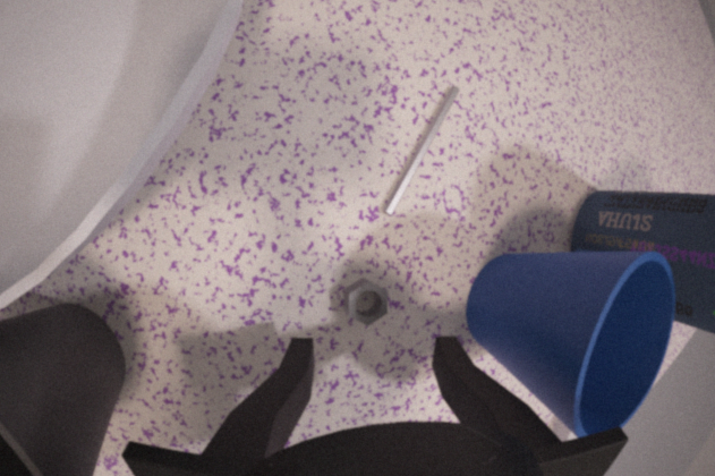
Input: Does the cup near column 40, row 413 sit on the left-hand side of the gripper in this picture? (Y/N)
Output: Y.
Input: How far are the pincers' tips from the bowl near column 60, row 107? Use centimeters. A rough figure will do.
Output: Something like 16 cm.
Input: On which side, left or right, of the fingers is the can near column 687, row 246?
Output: I'm going with right.
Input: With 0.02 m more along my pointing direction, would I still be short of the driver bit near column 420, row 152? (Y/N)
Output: Y.
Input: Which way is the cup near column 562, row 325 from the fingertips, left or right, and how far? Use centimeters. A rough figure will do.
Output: For the cup near column 562, row 325: 6 cm right.
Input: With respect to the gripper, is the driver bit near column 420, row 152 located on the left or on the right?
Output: Easy: right.
